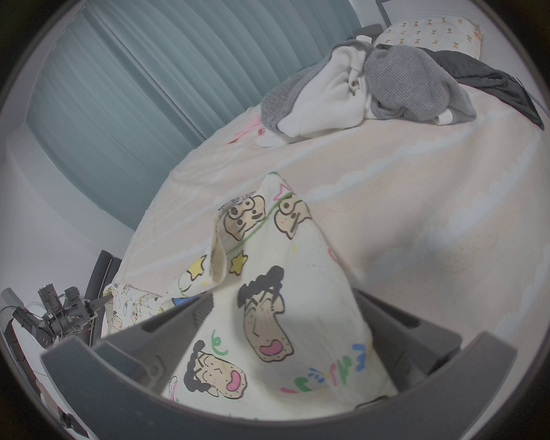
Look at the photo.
Quick one: depth of the point at <201, 101> (centimetres)? Round it. Leave out the unit.
88
The point at <278, 106> — depth (centimetres)? Round it. Leave out the unit.
19
Give me the range from the camera to the point at <391, 143>. Report lengths in centimetres. Round it. Leave out the unit.
11
What is the depth value of the point at <218, 311> (centimetres)? Round it. Leave out the unit.
10
Camera-to-point at <262, 343> range (centimetres)? Round it. Leave out the unit.
7
How far back from the lens is the point at <238, 103> (centimetres)? Round it. Leave out the unit.
95
Q: distance between the point at <262, 343> and the point at <391, 143> (centimetres)? Round it. Leave out the unit.
20
What distance is there between the point at <201, 101> and the point at <238, 103> (centimetres)? Round it. Leave out the unit.
29
